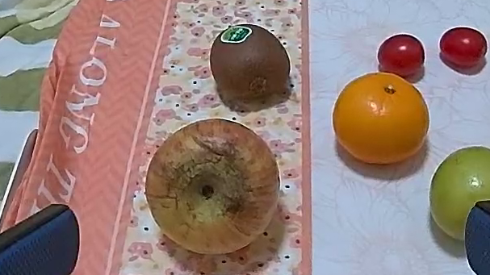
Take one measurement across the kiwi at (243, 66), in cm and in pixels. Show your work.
True size ≈ 5.3 cm
Endpoints: (211, 73), (288, 57)
Size in pixels = √((288 − 211)² + (73 − 57)²) = 79 px
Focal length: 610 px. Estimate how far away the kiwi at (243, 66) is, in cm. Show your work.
Depth = focal length × true size ÷ size in pixels = 610 × 5.3 ÷ 79 = 40.9 cm
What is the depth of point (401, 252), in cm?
32.8
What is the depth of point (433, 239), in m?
0.333
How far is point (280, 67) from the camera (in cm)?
40.6
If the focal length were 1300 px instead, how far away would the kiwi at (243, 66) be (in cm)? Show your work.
Depth = focal length × true size ÷ size in pixels = 1300 × 5.3 ÷ 79 = 87.2 cm
